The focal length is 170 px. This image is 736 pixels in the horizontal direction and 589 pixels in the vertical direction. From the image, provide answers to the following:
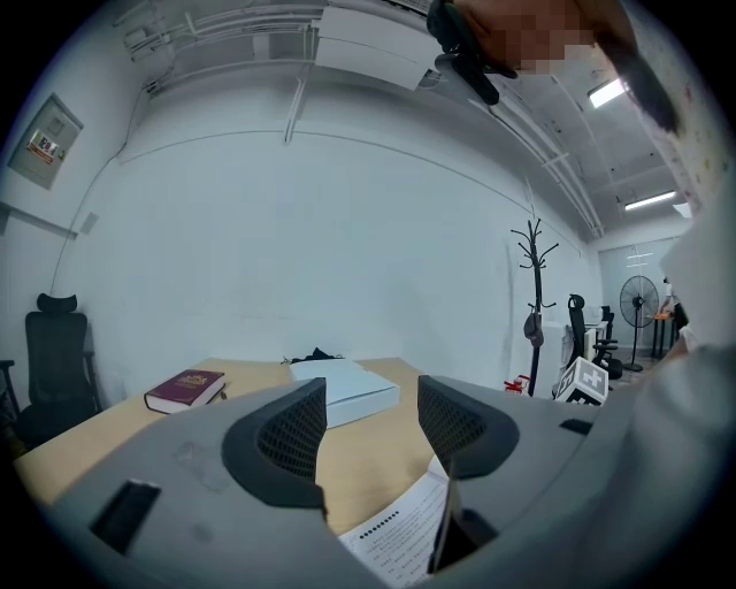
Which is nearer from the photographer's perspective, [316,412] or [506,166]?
[316,412]

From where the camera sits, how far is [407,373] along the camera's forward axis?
68.8 cm

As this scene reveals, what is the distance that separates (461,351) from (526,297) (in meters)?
0.97

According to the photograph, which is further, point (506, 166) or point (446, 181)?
point (506, 166)

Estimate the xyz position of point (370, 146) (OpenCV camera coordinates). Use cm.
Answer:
(-0.5, -97.3, 94.5)

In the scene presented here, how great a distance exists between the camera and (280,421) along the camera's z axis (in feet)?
0.17

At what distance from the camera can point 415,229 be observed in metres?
0.99

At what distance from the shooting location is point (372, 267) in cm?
89.5

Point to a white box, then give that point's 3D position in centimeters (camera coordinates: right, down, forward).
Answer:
[346, 390], at (-6.1, 23.8, 39.2)

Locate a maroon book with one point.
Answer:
(185, 390)

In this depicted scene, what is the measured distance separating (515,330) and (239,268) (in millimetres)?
2007

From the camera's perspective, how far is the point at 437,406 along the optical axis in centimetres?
7.4

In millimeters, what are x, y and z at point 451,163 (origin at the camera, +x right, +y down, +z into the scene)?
(647, -1056, 1143)

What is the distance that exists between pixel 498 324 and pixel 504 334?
12.2 cm

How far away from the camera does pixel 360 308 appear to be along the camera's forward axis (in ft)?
2.85

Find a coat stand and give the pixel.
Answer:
(538,283)

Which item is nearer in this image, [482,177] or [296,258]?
[296,258]

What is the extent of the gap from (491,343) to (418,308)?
0.73m

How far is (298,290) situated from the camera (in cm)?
78.7

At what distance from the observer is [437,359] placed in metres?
0.98
